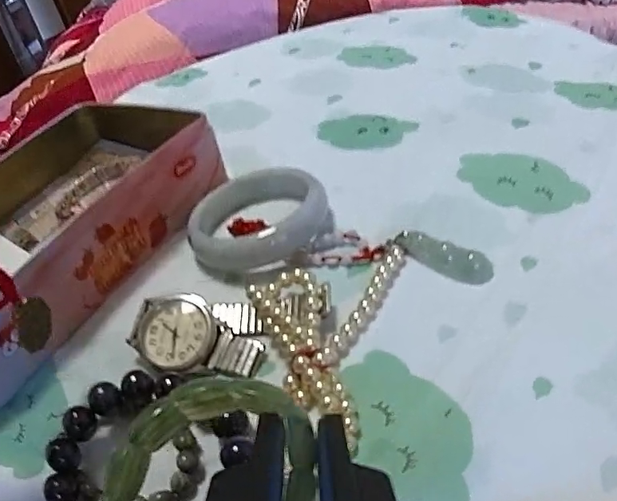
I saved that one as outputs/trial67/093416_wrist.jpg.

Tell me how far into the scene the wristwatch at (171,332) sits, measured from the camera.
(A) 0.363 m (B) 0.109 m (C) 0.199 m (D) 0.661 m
C
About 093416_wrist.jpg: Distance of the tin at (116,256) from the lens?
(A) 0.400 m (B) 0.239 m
B
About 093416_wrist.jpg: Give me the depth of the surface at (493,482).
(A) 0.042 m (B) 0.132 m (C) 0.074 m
B
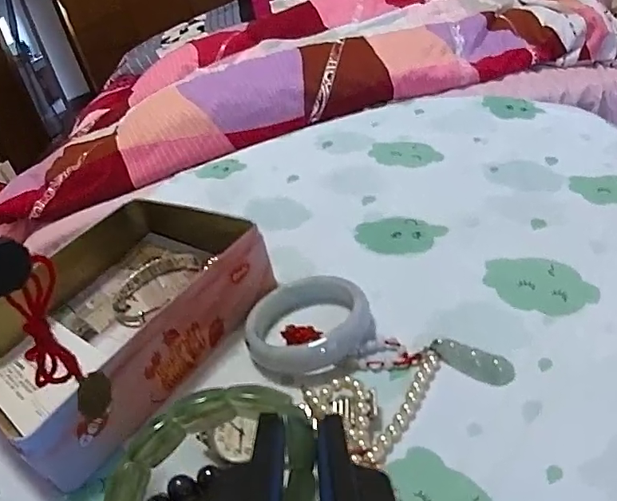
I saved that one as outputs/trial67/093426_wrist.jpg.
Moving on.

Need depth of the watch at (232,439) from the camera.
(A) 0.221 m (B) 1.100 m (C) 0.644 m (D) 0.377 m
A
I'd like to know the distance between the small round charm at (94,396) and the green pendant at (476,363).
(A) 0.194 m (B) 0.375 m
A
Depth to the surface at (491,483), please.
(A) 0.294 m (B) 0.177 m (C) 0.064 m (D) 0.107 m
B
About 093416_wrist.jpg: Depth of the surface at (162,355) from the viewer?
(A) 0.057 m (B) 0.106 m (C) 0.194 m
C
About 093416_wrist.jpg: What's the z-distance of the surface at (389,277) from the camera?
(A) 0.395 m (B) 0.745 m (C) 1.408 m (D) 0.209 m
D
